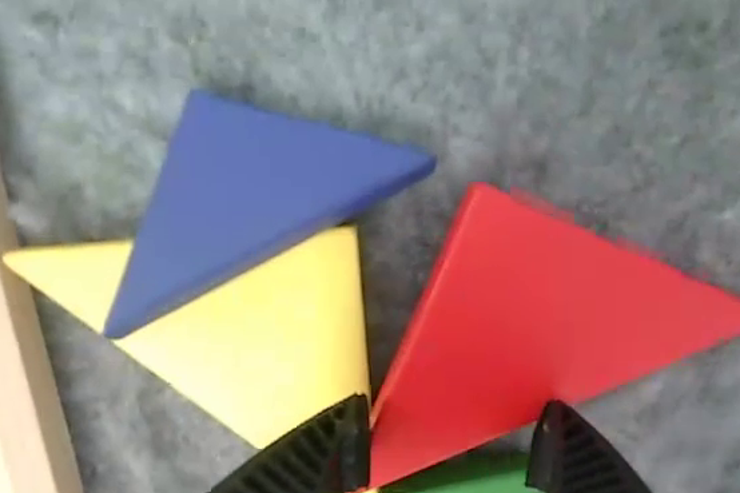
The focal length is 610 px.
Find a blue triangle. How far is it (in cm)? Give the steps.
Location: (250, 194)
Edges: (191, 94), (274, 255)
Size in the image = sqrt((274 - 191)^2 + (255 - 94)^2) = 181 px
True size: about 3.2 cm
Depth = focal length * true size / size in the image = 610 * 3.2 / 181 = 10.8 cm
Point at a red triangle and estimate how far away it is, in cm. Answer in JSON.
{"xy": [550, 336], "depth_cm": 12.0}
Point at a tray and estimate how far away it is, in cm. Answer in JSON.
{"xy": [16, 442], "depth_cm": 13.5}
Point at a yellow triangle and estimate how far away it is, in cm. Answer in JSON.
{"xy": [263, 341], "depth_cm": 12.5}
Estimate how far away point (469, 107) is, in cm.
12.2
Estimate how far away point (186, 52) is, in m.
0.120
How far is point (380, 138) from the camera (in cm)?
12.3
